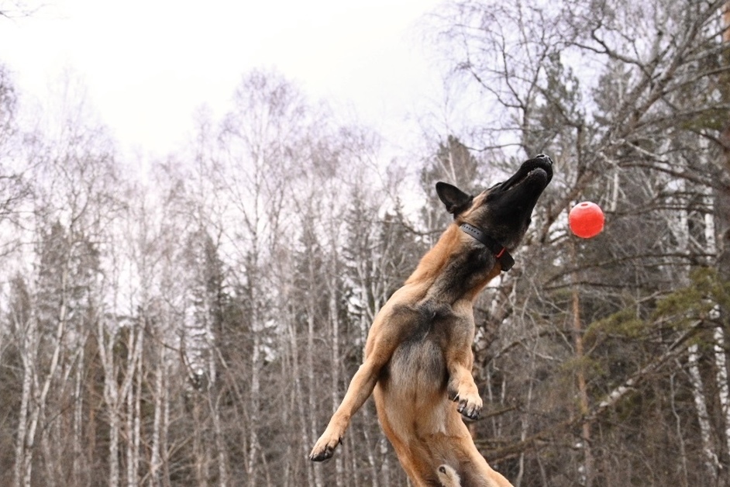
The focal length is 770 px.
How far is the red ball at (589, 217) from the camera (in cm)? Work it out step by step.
Opposite edges: (586, 201), (586, 238)
Physical span ≈ 21.2 cm
Span in pixels = 238 − 201 = 37 px
Depth = focal length × physical span / span in pixels = 770 × 21.2 / 37 = 441.2 cm
